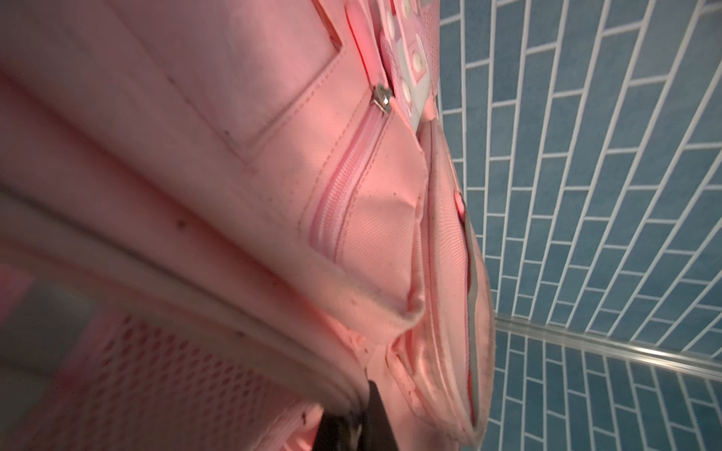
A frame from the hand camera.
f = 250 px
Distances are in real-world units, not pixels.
point (602, 385) → point (523, 385) length: 6.7 in
point (493, 427) camera depth: 24.2 in
depth reading for point (605, 346): 25.6 in
farther-by point (602, 385) vs point (495, 20): 9.6 in
distance from point (535, 239) to point (493, 427): 17.2 in
point (523, 385) camera range: 25.9 in
